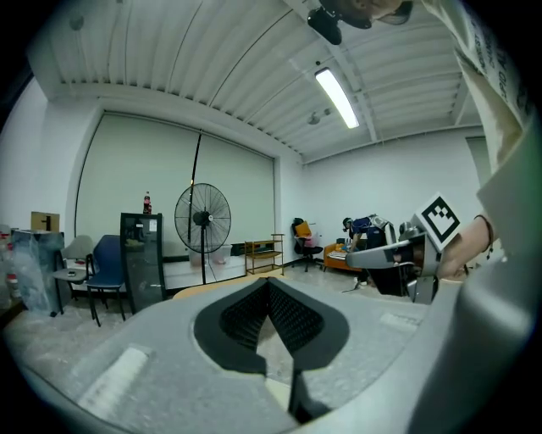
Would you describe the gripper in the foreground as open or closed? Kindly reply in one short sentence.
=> The gripper is open, with a gap between its fingers.
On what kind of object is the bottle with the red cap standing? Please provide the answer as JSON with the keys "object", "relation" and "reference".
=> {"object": "bottle", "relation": "on", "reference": "dark cabinet"}
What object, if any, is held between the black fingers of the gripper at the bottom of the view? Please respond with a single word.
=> Nothing
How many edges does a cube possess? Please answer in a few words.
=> Twelve edges
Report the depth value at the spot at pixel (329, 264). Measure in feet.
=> 7.2
